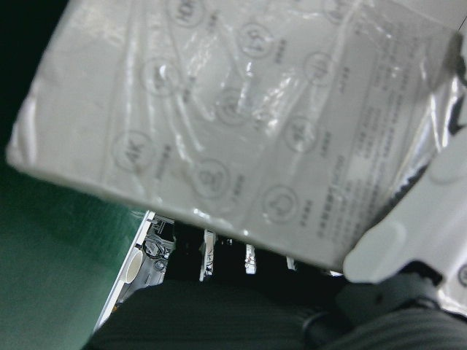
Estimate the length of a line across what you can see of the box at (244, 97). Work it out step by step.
True size ~ 10.3 cm
Edge pixels: (52, 36), (421, 153)
Size in the image = sqrt((421 - 52)**2 + (153 - 36)**2) = 387 px
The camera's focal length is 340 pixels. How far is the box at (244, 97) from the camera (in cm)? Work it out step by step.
Distance from the camera = focal length * true size / size in the image = 340 * 10.3 / 387 = 9.0 cm
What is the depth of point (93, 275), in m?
0.218
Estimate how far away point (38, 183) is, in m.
0.143
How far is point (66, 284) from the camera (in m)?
0.189
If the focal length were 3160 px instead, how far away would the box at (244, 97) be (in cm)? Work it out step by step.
Distance from the camera = focal length * true size / size in the image = 3160 * 10.3 / 387 = 84.1 cm
